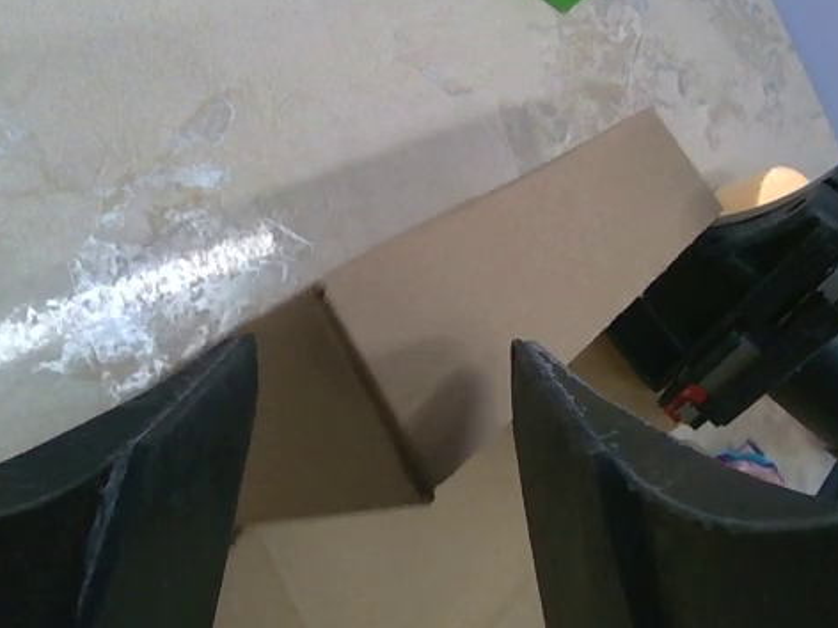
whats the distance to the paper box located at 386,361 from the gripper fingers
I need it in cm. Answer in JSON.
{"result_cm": 0.5}
